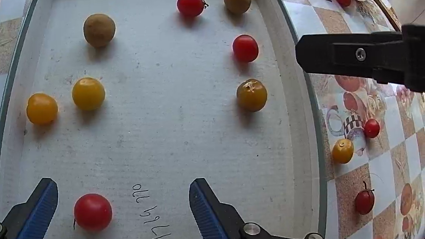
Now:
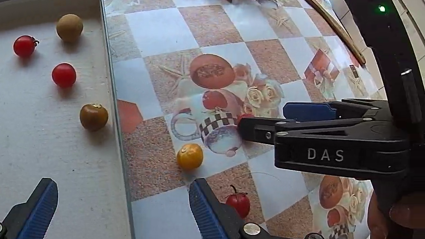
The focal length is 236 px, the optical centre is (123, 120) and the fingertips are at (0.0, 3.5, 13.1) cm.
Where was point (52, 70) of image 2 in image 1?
[233, 39]
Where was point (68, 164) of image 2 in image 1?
[252, 147]
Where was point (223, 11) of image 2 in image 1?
[343, 19]
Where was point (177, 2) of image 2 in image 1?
[310, 0]
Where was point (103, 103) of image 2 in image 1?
[277, 86]
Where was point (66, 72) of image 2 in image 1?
[251, 44]
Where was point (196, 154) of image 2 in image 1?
[350, 149]
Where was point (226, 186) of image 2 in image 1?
[356, 183]
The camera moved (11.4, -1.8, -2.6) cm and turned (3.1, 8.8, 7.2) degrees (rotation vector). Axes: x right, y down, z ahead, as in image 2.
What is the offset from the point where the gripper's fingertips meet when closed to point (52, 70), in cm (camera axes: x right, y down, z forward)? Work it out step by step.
In image 1: (233, 39)
Lens distortion: too large to triangulate
Estimated depth ~ 19.6 cm
Right of the camera ~ -6.2 cm
Down from the camera ~ -4.4 cm
From the fingertips = (right, down, depth) - fingertips = (-6.2, -4.4, 19.6) - (0.0, 3.5, 13.1) = (-6.2, -7.9, 6.5) cm
Between the fingers? no
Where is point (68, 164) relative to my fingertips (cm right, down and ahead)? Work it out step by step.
In image 1: (252, 147)
Lens distortion: too large to triangulate
Estimated depth ~ 18.5 cm
Right of the camera = (x - centre x) * depth / focal length = (68 - 123) * 18.5 / 236 = -4.3 cm
Down from the camera = (y - centre y) * depth / focal length = (164 - 120) * 18.5 / 236 = 3.4 cm
From the fingertips = (right, down, depth) - fingertips = (-4.3, 3.4, 18.5) - (0.0, 3.5, 13.1) = (-4.3, -0.1, 5.4) cm
Between the fingers? no
